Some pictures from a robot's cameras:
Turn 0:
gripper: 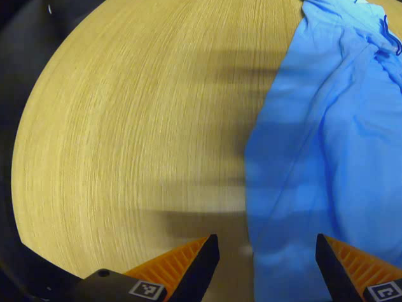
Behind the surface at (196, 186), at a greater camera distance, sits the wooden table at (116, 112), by 4.5 cm.
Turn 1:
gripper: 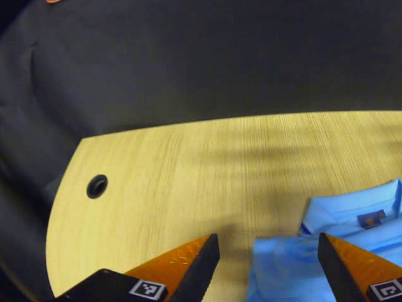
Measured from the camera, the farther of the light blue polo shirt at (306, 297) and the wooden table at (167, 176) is the wooden table.
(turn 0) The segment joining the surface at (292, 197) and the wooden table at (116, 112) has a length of 23.5 cm.
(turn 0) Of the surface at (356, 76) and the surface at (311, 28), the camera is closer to the surface at (356, 76).
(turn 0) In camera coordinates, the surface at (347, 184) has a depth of 15.7 cm.
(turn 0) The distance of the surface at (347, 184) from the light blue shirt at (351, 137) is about 5.6 cm.
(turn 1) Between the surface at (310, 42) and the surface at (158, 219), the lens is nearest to the surface at (310, 42).
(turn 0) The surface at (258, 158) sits 19.0 cm from the camera.
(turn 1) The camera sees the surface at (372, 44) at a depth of 17.8 cm.
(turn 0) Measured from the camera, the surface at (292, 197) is 17.2 cm away.
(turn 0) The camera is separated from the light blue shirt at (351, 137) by 16.5 cm.
